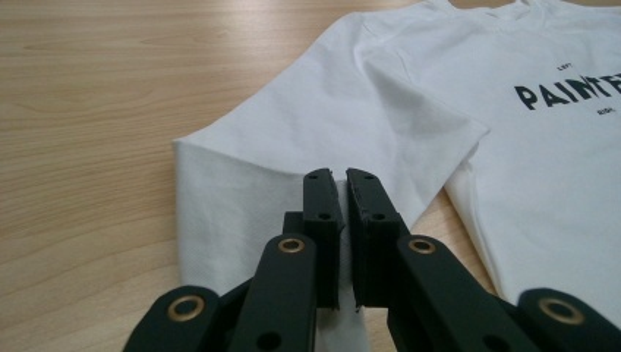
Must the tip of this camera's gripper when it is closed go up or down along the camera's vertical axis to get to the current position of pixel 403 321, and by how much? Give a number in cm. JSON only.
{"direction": "down", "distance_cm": 2.5}

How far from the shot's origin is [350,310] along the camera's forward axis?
0.289 ft

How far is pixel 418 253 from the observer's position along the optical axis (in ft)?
0.230

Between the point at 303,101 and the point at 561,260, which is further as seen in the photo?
the point at 303,101

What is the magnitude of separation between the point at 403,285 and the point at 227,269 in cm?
9.1

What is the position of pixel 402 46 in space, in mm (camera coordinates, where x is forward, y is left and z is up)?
(283, -82, 116)

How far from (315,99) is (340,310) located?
0.548 feet

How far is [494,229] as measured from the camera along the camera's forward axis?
17.7 centimetres

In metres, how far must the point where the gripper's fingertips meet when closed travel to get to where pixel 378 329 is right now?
0.058

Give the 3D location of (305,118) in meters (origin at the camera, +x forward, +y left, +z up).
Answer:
(0.214, 0.004, 0.039)

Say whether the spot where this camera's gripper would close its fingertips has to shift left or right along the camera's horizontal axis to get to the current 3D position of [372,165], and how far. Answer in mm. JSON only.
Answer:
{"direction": "right", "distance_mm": 29}

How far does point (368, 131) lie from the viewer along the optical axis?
0.698 ft

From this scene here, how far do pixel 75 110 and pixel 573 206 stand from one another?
314mm

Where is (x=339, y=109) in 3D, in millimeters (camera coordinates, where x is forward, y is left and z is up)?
(223, -20, 47)

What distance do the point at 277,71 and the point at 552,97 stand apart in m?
0.227

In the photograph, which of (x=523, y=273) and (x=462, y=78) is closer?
(x=523, y=273)

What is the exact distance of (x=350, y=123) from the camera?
0.215 m

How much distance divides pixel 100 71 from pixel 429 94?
0.762 ft

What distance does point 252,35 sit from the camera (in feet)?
0.877

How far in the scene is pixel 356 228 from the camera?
87 millimetres

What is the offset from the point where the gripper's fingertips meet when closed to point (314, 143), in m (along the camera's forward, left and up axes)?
(0.087, 0.007, 0.028)

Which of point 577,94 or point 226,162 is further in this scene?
point 577,94

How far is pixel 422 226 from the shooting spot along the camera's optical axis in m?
0.174

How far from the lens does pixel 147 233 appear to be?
0.154m

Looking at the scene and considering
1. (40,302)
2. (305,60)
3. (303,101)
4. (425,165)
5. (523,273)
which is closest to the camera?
(40,302)

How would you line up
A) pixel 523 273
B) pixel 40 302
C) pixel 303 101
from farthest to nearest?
pixel 303 101
pixel 523 273
pixel 40 302
